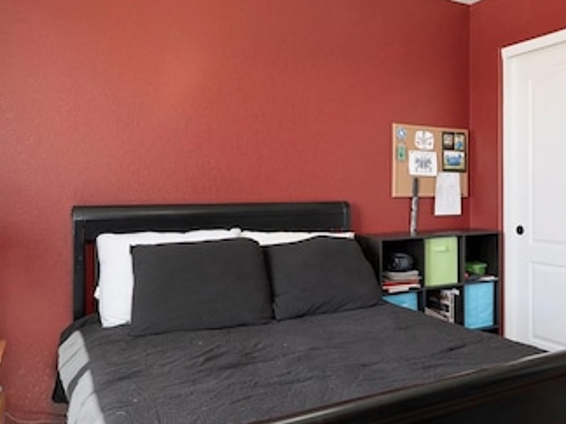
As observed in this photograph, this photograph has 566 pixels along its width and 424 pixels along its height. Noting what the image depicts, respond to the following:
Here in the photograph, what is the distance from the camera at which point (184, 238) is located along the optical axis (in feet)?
8.37

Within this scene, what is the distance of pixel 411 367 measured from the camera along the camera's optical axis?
163 cm

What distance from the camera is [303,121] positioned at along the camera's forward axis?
3.08 meters

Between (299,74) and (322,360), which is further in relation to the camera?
(299,74)

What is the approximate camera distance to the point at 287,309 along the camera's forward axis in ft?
7.78

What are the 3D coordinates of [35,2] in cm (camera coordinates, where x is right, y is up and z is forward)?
(-107, 93, 254)

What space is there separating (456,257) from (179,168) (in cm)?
170

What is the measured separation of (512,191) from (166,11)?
2.29m

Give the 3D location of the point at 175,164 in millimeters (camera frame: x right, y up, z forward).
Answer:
(-523, 238, 2794)

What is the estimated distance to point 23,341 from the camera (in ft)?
8.37

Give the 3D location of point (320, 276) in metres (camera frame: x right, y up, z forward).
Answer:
(0.18, -0.30, 2.50)

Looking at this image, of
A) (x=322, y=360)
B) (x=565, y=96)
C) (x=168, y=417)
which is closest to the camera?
(x=168, y=417)

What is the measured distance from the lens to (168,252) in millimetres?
2340

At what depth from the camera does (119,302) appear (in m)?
2.35

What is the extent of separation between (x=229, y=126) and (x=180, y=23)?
0.56 m

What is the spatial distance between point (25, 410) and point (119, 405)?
4.45 feet

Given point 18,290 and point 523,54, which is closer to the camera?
point 18,290

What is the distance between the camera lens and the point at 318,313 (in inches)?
95.3

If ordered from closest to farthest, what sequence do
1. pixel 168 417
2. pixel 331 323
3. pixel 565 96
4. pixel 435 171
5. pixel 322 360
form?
pixel 168 417, pixel 322 360, pixel 331 323, pixel 565 96, pixel 435 171

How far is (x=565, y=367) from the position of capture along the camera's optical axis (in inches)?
33.2

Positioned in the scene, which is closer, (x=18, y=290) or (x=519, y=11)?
(x=18, y=290)

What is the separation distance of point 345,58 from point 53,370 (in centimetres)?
223

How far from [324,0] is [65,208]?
1.80 metres
